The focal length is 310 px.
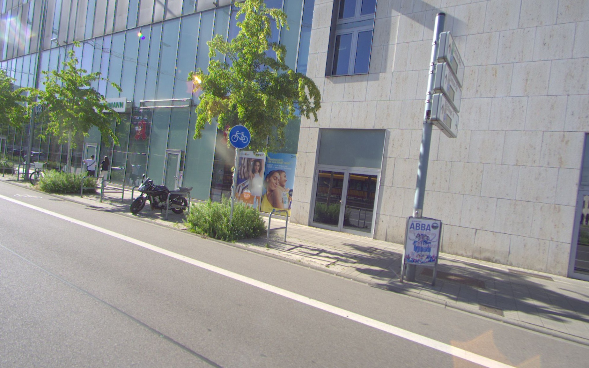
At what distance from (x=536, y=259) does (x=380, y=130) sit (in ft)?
18.2

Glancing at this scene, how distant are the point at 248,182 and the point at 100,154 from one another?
12.0 m

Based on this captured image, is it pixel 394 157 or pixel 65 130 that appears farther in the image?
pixel 65 130

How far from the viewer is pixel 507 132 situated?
8.73 meters

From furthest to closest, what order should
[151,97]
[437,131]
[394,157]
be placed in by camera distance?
[151,97]
[394,157]
[437,131]

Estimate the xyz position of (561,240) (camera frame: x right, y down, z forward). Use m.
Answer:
(6.81, 1.40, 8.00)

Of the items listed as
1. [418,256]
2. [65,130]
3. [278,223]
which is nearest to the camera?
[418,256]

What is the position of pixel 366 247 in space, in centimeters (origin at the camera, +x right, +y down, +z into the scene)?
(205, 175, 896)

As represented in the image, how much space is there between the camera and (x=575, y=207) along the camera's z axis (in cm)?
792

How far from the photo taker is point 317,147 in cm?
1170

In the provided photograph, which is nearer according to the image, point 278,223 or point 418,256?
point 418,256

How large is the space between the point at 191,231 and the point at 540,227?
9.32 metres

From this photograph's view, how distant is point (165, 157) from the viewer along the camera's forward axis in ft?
54.2

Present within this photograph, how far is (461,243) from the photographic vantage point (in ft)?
30.0

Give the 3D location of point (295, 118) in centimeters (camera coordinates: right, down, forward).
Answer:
(3, -219, 1091)

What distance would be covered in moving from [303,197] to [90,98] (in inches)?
387

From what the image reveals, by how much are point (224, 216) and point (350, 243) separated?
369 cm

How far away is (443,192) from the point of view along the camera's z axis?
947 cm

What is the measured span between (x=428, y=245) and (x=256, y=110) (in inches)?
216

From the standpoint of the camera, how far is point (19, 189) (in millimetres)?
13059

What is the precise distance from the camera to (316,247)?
329 inches

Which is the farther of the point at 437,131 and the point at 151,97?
the point at 151,97

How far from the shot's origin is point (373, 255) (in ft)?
26.2
